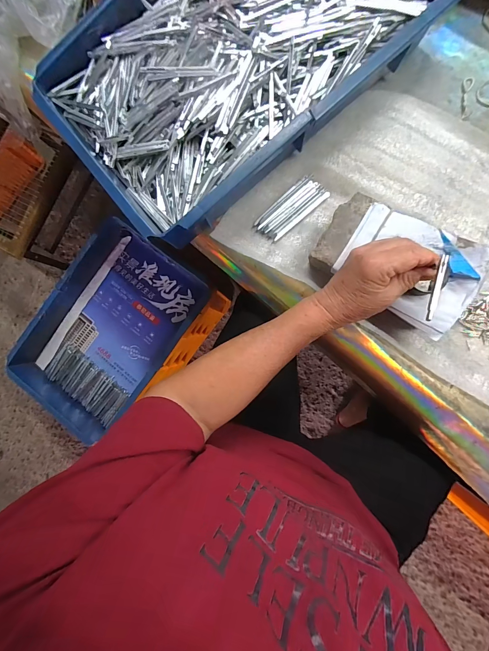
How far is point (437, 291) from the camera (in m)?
0.261
